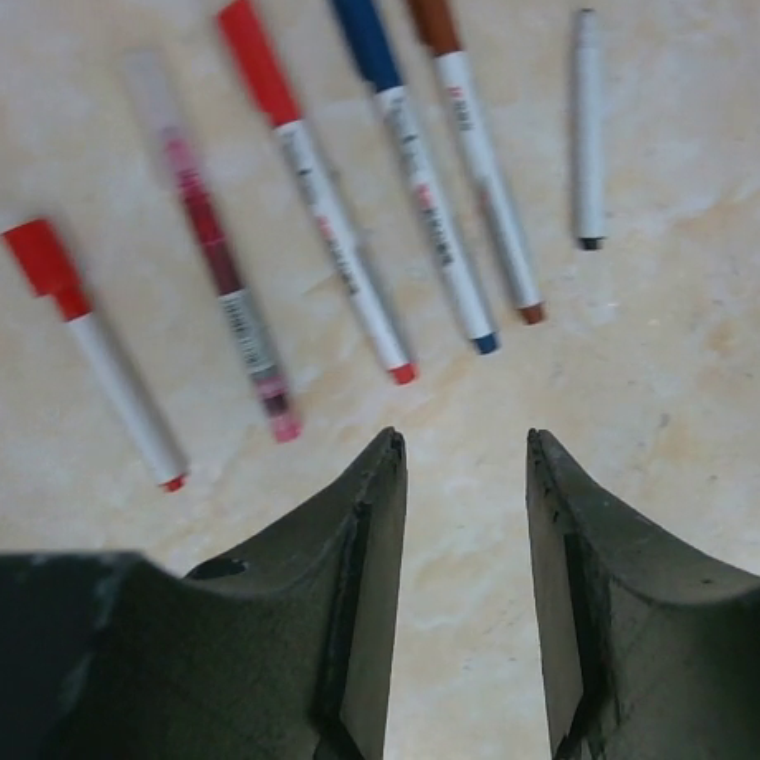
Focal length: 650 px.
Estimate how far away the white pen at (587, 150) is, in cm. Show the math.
Physical size ≈ 8.4 cm
Edges: (585, 10), (590, 250)
Apparent size = √((590 − 585)² + (250 − 10)²) = 240 px
Depth = focal length × physical size / apparent size = 650 × 8.4 / 240 = 22.8 cm
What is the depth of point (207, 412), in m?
0.24
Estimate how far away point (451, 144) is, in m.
0.23
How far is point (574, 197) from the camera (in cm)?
24.5
